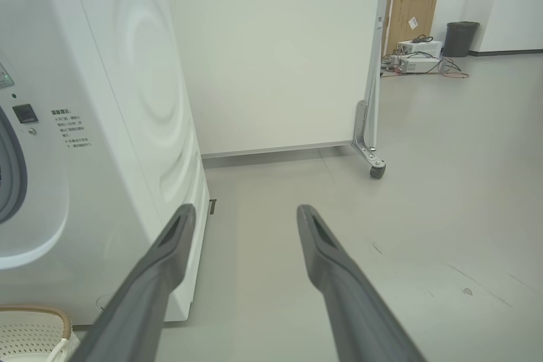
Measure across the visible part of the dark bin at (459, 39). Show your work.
True size ≈ 29.7 cm
Edge pixels: (446, 37), (472, 41)
Apparent size = √((472 - 446)² + (41 - 37)²) = 26 px
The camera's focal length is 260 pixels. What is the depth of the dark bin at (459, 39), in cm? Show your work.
Depth = focal length · true size / apparent size = 260 · 29.7 / 26 = 297.0 cm
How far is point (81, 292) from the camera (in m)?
0.456
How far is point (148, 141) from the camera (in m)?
0.411
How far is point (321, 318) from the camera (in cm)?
51.9
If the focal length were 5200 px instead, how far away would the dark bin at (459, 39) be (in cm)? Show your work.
Depth = focal length · true size / apparent size = 5200 · 29.7 / 26 = 5940.0 cm
